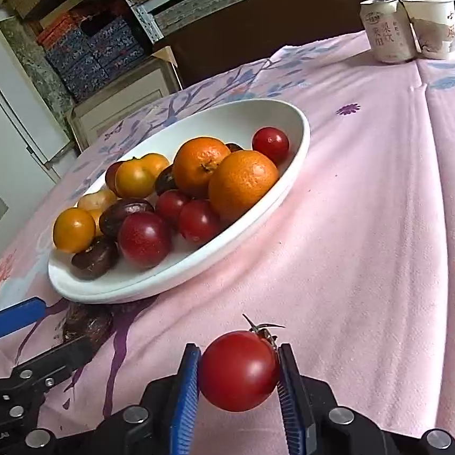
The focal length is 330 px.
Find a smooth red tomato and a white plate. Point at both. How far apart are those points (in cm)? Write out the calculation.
Smooth red tomato: at (200, 224), depth: about 20.7 cm
White plate: at (232, 122), depth: about 31.9 cm
Difference in the image plane: about 12.7 cm
Depth difference = 31.9 - 20.7 = 11.2 cm
Straight-line distance = sqrt(difference in the image plane^2 + depth difference^2) = sqrt(12.7^2 + 11.2^2) = 16.9 cm
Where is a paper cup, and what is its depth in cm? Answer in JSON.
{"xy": [433, 48], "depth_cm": 28.7}
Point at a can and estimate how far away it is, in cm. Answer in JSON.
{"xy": [383, 17], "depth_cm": 28.8}
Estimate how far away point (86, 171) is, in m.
0.54
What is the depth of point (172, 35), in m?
1.04
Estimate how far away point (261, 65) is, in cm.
51.1
